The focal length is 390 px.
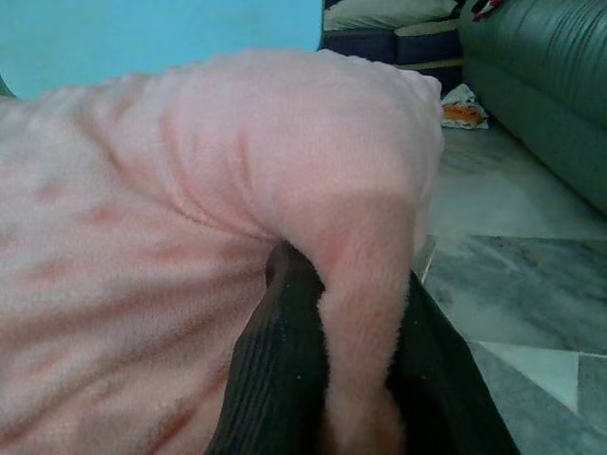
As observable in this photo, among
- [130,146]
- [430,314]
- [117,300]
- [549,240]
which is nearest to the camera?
[430,314]

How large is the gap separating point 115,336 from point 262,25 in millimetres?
369

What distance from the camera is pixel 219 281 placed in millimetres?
101

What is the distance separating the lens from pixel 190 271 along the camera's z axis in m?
0.10

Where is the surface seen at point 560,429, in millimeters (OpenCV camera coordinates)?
(355, 283, 533)

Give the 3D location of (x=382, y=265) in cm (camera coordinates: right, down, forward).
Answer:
(1.3, 0.6, 6.1)

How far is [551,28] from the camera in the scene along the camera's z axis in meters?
0.91

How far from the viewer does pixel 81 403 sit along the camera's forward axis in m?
0.08

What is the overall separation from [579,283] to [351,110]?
2.876 feet

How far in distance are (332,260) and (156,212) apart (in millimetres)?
67

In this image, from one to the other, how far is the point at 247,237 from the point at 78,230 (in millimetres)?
48

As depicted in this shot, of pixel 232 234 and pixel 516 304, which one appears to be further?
pixel 516 304

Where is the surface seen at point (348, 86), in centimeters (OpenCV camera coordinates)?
(1.1, -3.3, 9.2)

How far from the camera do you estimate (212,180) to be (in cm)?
10.2

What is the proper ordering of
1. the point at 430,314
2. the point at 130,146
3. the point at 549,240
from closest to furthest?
the point at 430,314 < the point at 130,146 < the point at 549,240

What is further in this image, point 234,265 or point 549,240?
point 549,240

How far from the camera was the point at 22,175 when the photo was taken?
0.13 meters

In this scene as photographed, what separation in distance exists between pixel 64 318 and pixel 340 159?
7.6cm

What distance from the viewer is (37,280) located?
0.10m

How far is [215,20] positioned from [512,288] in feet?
2.36

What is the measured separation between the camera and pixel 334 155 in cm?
7.2

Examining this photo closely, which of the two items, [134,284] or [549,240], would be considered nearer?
[134,284]

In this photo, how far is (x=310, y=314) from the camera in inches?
2.40
